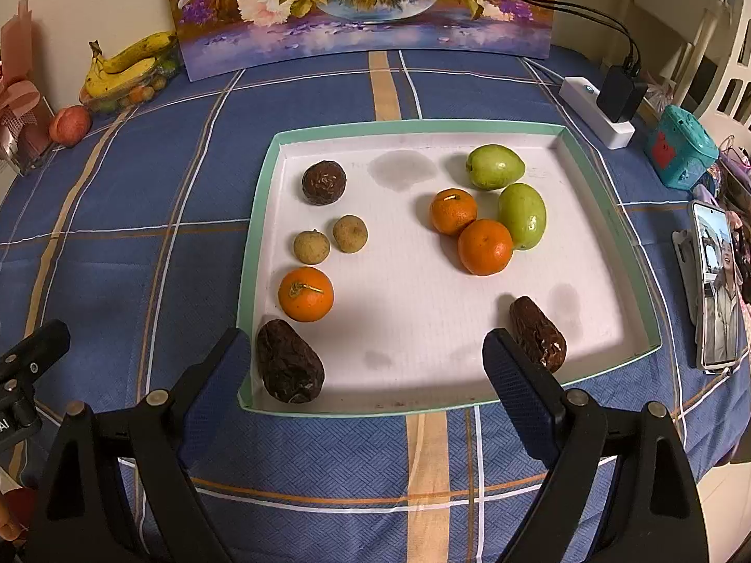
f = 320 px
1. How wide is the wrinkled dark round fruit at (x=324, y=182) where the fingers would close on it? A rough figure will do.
4 cm
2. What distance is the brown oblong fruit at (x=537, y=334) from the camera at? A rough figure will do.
17 cm
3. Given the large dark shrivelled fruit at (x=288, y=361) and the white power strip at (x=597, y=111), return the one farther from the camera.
The white power strip
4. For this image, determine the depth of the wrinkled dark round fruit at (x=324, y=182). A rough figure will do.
24 cm
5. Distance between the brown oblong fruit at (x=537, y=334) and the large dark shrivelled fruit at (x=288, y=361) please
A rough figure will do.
15 cm
